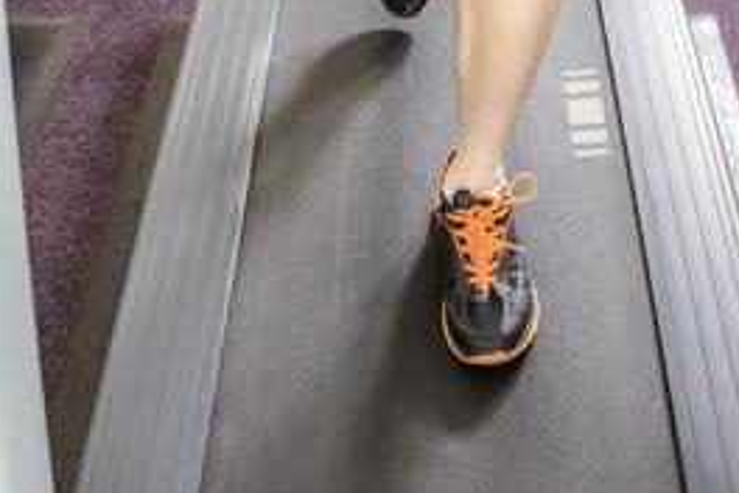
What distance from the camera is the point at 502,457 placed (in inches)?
56.1

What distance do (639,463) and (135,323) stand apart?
0.56 meters

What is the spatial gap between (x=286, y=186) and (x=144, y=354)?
35cm

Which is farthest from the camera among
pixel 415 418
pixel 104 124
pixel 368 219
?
pixel 104 124

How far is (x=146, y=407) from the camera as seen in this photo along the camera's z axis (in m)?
1.49

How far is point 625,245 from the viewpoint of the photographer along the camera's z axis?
1.68m

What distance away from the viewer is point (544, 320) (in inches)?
62.4

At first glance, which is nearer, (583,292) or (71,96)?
(583,292)

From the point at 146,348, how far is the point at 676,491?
57cm

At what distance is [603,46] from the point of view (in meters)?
2.01

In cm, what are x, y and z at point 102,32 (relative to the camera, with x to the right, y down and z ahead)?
(-42, -34, 232)

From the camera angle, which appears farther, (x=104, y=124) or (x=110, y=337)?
(x=104, y=124)

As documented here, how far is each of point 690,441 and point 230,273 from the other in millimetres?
557

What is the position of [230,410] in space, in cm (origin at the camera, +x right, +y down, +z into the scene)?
(-14, 17, 150)

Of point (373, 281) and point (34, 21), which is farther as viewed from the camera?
point (34, 21)

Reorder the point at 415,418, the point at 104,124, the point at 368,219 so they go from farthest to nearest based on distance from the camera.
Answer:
the point at 104,124 > the point at 368,219 > the point at 415,418

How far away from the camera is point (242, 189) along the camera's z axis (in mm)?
1791

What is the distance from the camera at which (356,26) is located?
2099 millimetres

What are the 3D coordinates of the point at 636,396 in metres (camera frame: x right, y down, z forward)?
(0.27, 0.15, 1.48)

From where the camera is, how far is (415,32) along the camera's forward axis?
209cm

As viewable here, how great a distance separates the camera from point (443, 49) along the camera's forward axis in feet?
6.74

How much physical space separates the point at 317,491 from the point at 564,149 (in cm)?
63

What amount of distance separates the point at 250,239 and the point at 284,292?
105 mm
